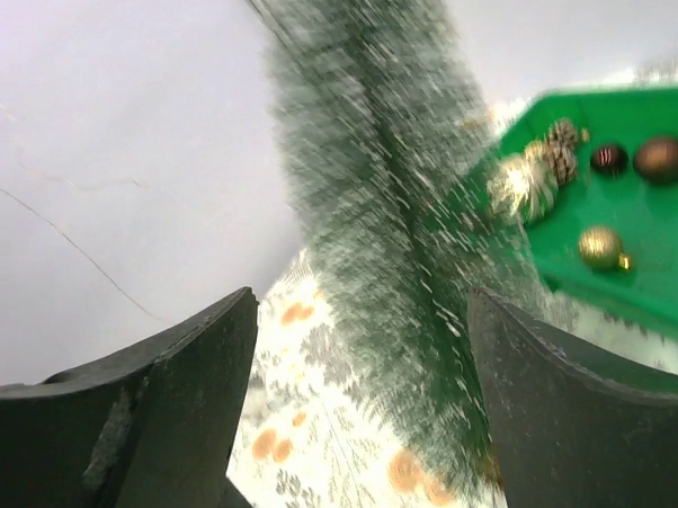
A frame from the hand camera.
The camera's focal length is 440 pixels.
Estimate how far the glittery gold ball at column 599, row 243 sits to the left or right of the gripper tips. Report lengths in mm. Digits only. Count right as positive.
209
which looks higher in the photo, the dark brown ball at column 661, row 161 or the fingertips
the dark brown ball at column 661, row 161
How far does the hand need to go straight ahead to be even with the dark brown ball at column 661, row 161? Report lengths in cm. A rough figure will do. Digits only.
24
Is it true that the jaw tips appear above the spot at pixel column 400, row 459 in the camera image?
yes
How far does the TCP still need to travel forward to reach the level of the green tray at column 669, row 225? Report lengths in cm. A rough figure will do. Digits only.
18
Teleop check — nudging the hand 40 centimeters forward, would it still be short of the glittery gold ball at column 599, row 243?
no
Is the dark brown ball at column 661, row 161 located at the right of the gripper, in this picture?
yes
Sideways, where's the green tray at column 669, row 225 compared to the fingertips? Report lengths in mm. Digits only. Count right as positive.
278
